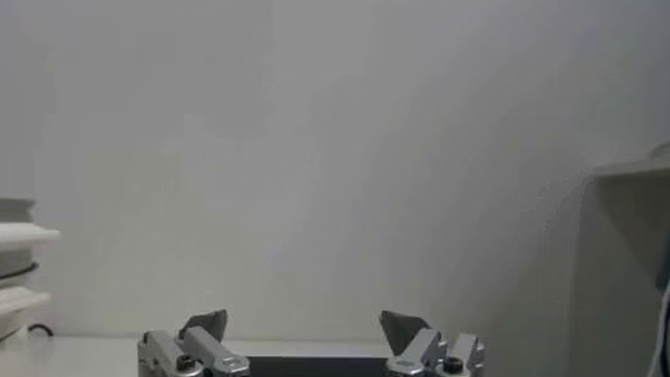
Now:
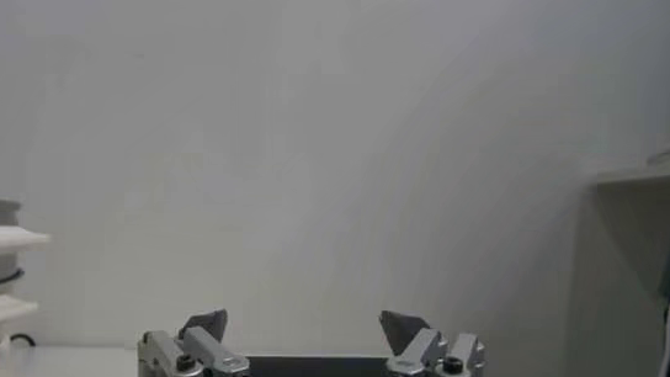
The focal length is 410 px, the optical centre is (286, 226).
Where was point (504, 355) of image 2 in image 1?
[504, 348]
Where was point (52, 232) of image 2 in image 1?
[66, 228]
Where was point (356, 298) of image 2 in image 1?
[358, 292]
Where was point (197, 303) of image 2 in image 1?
[202, 300]
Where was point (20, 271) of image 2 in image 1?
[35, 264]
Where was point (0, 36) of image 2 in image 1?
[16, 42]
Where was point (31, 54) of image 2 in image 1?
[44, 59]
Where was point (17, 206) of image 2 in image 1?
[31, 204]
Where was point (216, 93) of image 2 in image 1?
[220, 92]
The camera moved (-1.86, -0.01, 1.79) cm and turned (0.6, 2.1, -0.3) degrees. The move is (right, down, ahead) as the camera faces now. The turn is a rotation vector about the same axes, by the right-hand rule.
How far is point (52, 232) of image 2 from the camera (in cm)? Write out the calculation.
In image 1: (66, 228)
Lens distortion: small
With the camera's turn undone = (66, 228) rotated by (-0.6, -2.1, 0.3) degrees = (46, 231)
Shift in x = 46 − 52 = -6 px, too small to triangulate
Depth by eye ≈ 63.9 cm
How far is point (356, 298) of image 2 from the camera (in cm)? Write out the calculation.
In image 1: (358, 292)
Lens distortion: small
With the camera's turn undone = (358, 292) rotated by (-0.6, -2.1, 0.3) degrees = (342, 296)
Shift in x = 342 − 356 = -14 px
Pixels from centre = 342 − 286 = 56 px
Depth = (focal length × move right − pixels from centre × move ahead) ÷ shift = (410 × (-1.86) − 56 × 1.79) ÷ (-14) = (-762.6 − 100.24) ÷ (-14) = -862.84 ÷ (-14) = 61.6 cm
